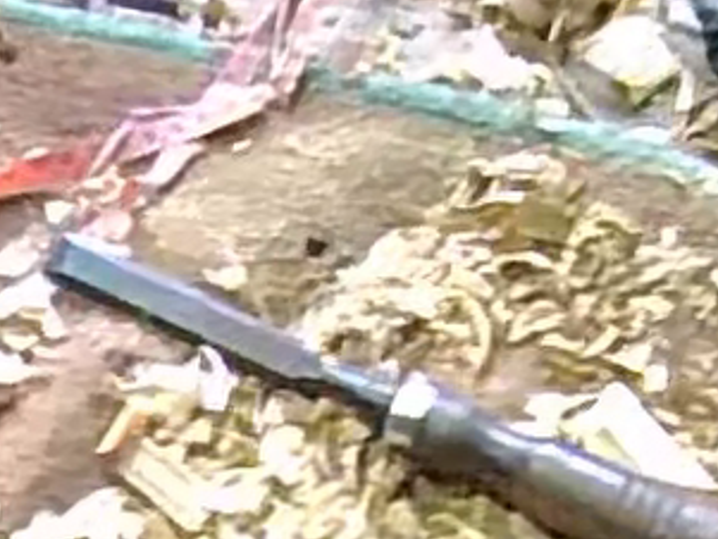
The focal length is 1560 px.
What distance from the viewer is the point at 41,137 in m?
0.55

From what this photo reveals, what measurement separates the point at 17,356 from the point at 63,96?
10.2 cm

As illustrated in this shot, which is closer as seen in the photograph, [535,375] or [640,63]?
[535,375]

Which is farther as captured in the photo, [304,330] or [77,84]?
[77,84]

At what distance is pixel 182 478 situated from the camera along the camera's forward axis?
19.06 inches

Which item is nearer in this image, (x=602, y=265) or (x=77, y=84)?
(x=602, y=265)

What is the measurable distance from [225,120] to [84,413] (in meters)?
0.12

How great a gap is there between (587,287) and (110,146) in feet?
0.56

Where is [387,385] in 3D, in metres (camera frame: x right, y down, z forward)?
(0.009, 0.036, 0.489)

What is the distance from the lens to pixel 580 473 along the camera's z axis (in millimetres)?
456

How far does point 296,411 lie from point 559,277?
0.10 m

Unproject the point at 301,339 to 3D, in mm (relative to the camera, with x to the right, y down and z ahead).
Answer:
(-19, 23, 505)

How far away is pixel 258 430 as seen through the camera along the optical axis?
49.1 cm

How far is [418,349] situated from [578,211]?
0.07 meters

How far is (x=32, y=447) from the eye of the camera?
494 millimetres

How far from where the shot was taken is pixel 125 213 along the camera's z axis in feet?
1.74

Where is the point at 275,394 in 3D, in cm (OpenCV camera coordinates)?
(-2.7, 4.0, 49.7)

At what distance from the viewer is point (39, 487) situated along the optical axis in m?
0.49

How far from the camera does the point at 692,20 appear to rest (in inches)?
22.08

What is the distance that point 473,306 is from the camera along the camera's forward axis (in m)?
0.51

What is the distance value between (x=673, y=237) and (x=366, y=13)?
0.14 meters
